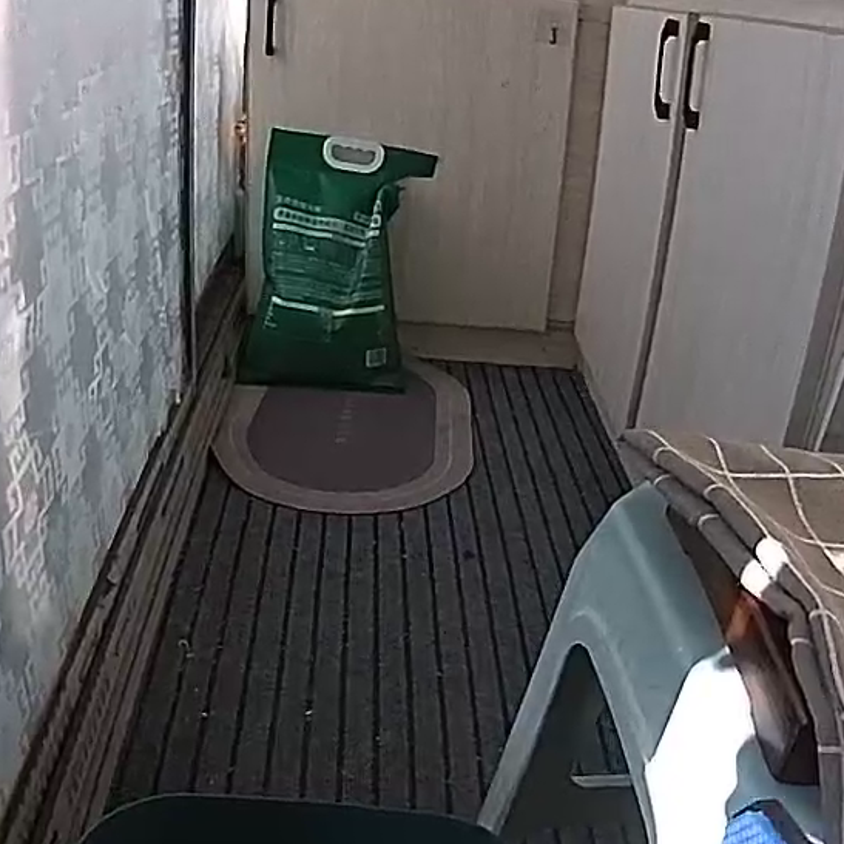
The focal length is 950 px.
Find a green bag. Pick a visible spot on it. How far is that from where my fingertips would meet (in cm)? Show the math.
Where the fingertips would meet: pixel (330, 781), depth: about 13.1 cm
Green bag: pixel (335, 263), depth: about 145.9 cm
Ahead = object depth - fingertip depth = 145.9 - 13.1 = 132.8 cm
Right of the fingertips: about 0.6 cm
Down from the fingertips: about -46.3 cm
Straight-line distance = sqrt(ahead^2 + right^2 + down^2) = sqrt(132.8^2 + 0.6^2 + (-46.3)^2) = 140.6 cm
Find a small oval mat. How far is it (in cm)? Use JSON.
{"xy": [351, 440], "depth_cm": 139.0}
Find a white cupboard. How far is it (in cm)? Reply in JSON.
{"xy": [423, 130], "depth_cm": 144.0}
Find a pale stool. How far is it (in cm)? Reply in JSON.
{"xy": [613, 625], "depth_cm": 41.3}
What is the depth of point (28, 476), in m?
0.629
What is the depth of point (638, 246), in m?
1.213
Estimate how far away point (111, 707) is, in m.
0.821
